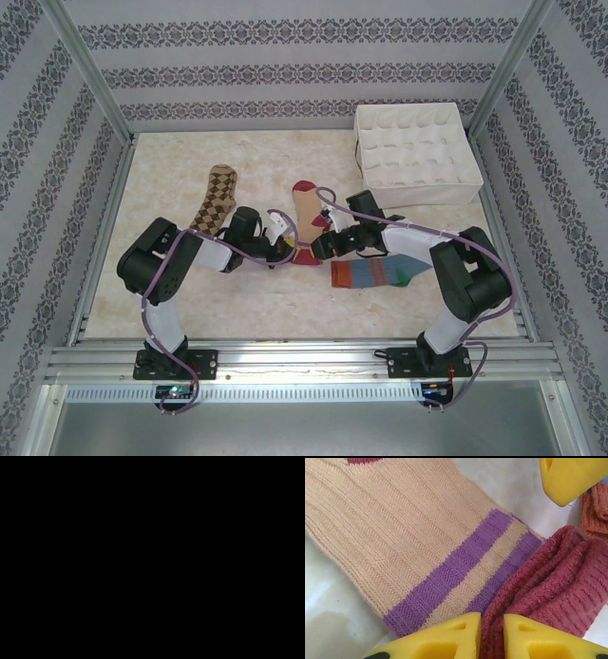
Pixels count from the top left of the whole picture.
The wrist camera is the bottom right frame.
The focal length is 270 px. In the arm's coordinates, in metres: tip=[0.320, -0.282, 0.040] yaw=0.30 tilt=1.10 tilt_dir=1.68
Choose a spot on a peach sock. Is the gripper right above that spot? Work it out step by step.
Peach sock: at (394, 514)
Where the gripper would land: (492, 626)
Error right in the picture ≈ -0.043 m
Error up in the picture ≈ 0.048 m
Picture right, in the arm's axes = (cos(yaw), sin(yaw)) = (cos(0.30), sin(0.30)) = (0.955, 0.296)
Picture up, in the arm's axes = (-sin(yaw), cos(yaw)) = (-0.296, 0.955)
Move = error right * picture right + error up * picture up = -0.043 * (0.955, 0.296) + 0.048 * (-0.296, 0.955) = (-0.055, 0.033) m
Target = tip + move = (0.320, -0.282) + (-0.055, 0.033) = (0.265, -0.249) m
Distance to move = sqrt((-0.055)^2 + 0.033^2) = 0.064 m
Lined up (within 0.02 m)? 0.064 >= 0.02, so no
